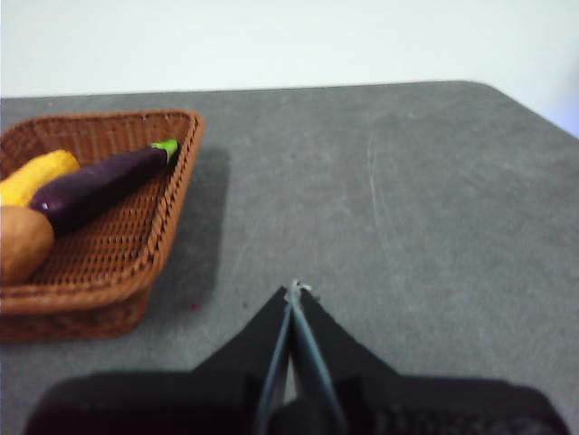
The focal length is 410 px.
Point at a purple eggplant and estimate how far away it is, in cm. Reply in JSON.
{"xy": [75, 197], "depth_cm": 32.4}
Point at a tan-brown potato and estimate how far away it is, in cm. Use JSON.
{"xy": [27, 235], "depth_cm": 26.9}
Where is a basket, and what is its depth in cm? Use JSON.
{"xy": [89, 290], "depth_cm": 22.2}
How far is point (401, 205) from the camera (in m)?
0.405
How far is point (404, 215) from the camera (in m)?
0.390
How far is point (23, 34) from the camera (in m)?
0.636
